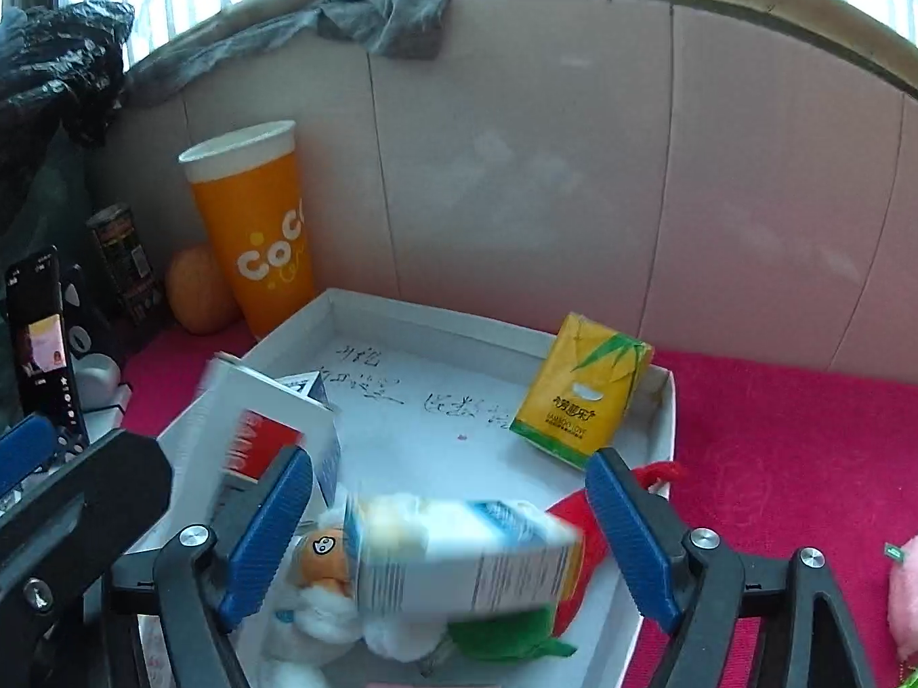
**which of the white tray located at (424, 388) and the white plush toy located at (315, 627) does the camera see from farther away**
white tray

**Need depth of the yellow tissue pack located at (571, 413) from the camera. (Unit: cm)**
21

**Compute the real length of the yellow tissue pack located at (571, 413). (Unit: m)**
0.07

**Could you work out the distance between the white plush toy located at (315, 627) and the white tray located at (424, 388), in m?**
0.18

